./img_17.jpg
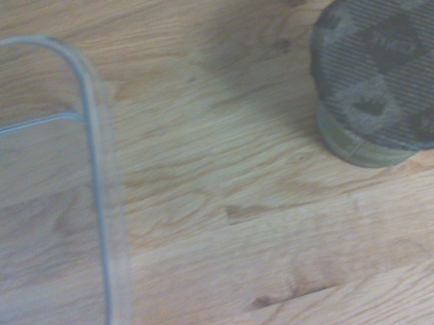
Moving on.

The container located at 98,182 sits 25.0 cm from the camera.
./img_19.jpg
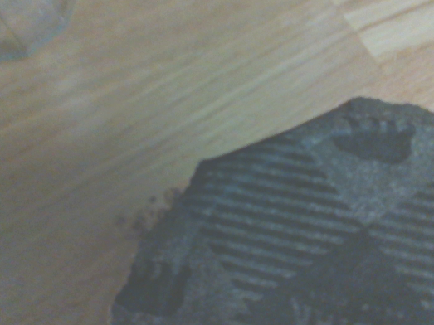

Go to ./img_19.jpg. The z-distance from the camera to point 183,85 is 22.1 cm.
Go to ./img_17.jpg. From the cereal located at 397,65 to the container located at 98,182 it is 16.1 cm.
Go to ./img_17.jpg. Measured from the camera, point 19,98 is 34.8 cm away.
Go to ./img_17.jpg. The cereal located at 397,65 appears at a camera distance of 25.4 cm.
